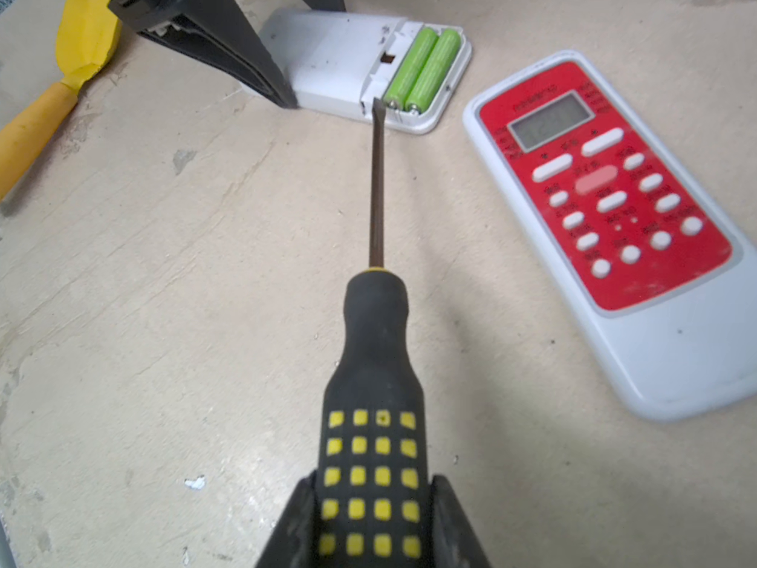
Q1. How long is the face-up remote at its longest point? Roughly is fine. Write numbers in words.
A1. Thirteen centimetres

Q2. depth of the face-up remote
Roughly is fine. Write numbers in words.
A2. Twelve centimetres

